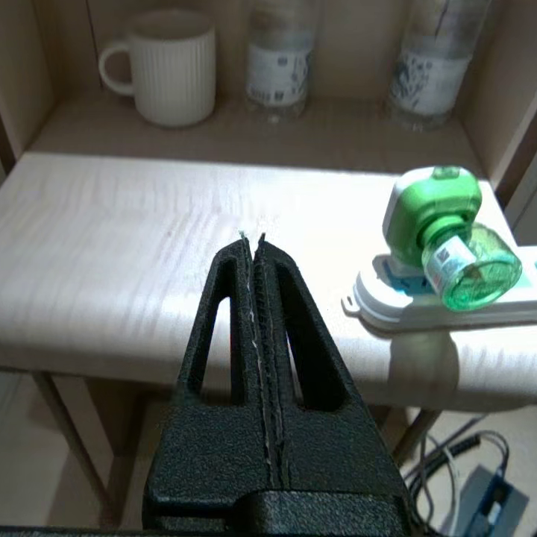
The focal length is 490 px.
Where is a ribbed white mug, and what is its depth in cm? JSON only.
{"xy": [159, 95], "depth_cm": 50.9}
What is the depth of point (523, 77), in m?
0.407
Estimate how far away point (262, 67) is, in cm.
49.8
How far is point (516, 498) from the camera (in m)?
0.925
